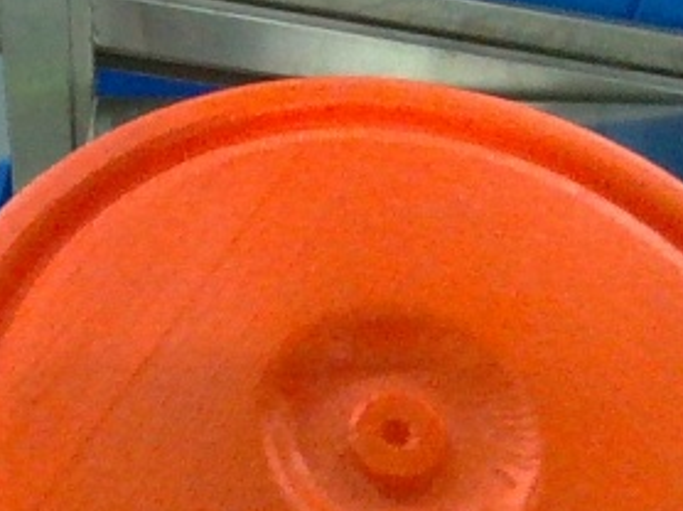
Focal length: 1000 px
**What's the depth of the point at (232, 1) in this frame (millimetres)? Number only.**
744

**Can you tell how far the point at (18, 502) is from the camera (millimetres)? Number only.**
68

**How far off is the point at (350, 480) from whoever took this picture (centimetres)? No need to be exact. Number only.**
7

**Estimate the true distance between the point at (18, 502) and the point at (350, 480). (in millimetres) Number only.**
24

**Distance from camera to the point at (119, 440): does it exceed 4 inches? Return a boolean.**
false

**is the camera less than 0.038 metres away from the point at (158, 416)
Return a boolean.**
false

